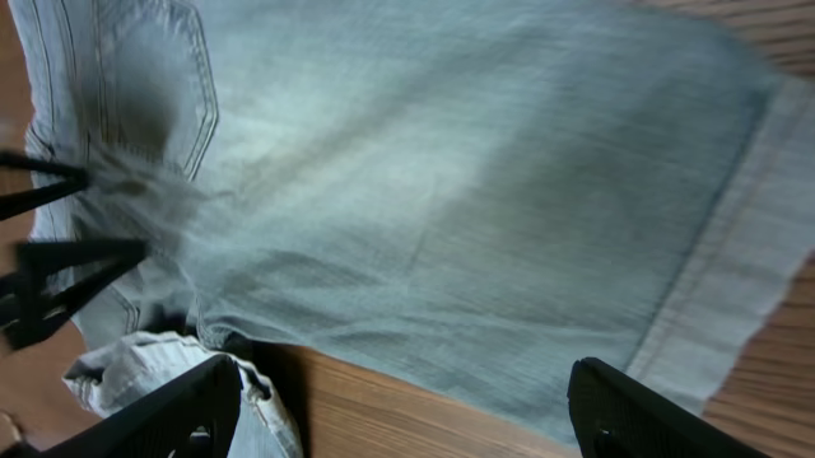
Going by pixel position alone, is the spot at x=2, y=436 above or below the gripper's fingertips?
In the 2D image, the spot at x=2, y=436 is below the gripper's fingertips.
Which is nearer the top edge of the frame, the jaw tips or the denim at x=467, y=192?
The denim at x=467, y=192 is closer to the top edge than the jaw tips.
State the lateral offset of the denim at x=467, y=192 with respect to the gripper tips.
Probably 3.2 cm right.
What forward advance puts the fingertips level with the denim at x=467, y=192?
Something like 12.9 cm.
